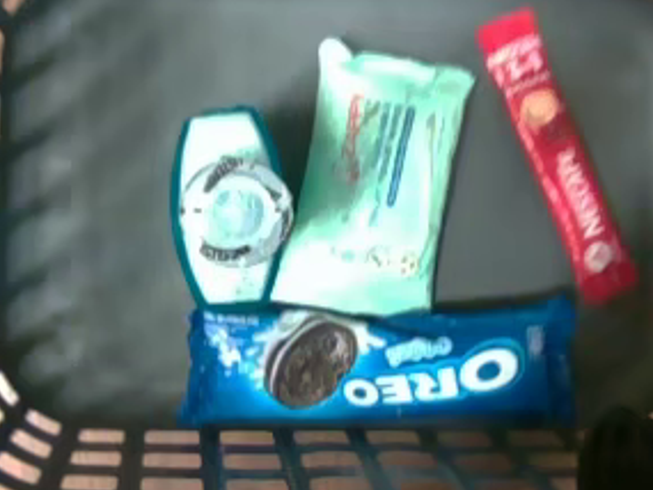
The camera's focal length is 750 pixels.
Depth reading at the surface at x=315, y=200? 367 mm
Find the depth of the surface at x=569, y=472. 365 mm
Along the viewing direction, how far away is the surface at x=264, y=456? 348 mm
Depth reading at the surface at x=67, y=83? 358 mm
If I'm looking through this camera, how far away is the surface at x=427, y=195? 379 mm
